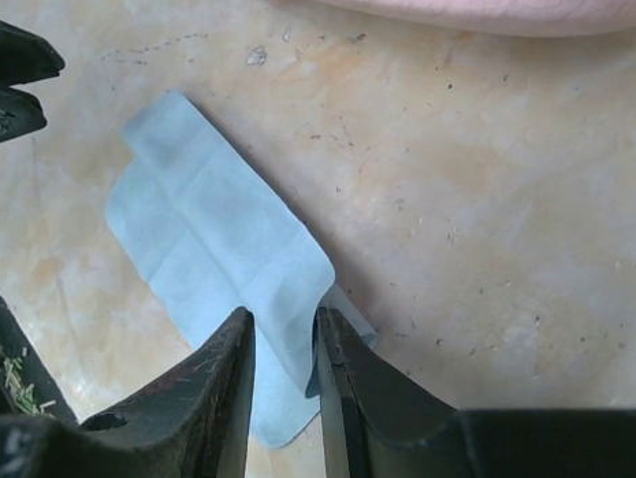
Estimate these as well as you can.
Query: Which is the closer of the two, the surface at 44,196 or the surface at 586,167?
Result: The surface at 586,167
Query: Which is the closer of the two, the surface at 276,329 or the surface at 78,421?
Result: The surface at 276,329
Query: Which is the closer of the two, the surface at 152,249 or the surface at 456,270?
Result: The surface at 456,270
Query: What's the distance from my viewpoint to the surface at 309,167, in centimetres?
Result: 18.9 cm
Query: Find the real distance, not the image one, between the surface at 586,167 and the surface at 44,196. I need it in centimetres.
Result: 23.8 cm
